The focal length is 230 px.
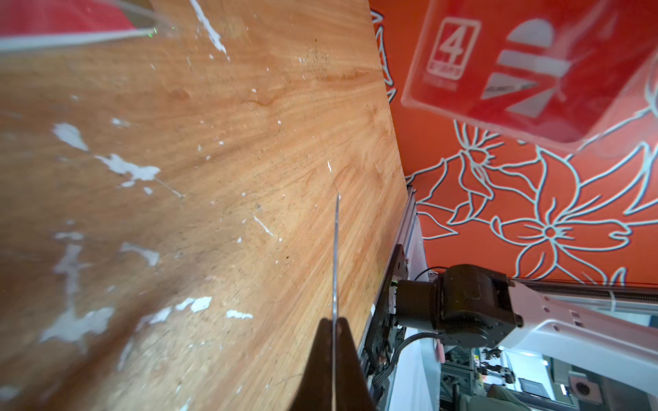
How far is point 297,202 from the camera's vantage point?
189mm

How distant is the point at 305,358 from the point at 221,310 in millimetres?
89

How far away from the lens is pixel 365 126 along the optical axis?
0.340 m

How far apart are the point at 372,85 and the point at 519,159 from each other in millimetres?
351

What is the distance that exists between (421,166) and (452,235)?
19.6cm

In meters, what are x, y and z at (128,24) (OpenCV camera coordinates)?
(-0.085, -0.068, 0.096)

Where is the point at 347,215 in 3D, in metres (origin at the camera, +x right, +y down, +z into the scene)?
(0.017, 0.017, 0.264)

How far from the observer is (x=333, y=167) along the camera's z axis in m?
0.245

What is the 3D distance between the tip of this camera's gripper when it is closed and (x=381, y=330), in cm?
24.3

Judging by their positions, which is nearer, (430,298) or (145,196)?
(145,196)

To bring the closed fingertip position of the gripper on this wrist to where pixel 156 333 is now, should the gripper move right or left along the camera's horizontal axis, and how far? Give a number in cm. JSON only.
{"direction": "left", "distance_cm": 7.6}

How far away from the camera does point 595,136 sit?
416 mm

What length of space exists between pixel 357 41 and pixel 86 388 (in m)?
0.403

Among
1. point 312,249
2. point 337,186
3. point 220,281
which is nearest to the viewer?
point 220,281

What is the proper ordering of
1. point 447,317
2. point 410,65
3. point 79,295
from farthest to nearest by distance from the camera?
point 410,65 > point 447,317 > point 79,295

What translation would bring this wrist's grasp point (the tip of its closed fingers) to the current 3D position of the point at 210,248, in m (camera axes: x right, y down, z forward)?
(-0.065, -0.026, 0.027)

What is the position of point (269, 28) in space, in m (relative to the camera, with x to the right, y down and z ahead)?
(-0.049, -0.123, 0.179)

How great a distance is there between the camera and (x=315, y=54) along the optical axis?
233 mm

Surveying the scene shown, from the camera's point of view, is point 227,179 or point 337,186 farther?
point 337,186

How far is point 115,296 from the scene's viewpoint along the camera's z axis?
8.9 centimetres

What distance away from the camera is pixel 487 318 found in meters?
0.264

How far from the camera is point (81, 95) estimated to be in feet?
0.281

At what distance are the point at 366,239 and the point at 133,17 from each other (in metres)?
0.273

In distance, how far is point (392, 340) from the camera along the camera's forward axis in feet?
1.029

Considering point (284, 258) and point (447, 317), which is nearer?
point (284, 258)

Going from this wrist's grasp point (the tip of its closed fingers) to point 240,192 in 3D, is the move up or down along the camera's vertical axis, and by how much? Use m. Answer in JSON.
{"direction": "up", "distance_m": 0.054}

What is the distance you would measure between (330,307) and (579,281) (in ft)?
2.138
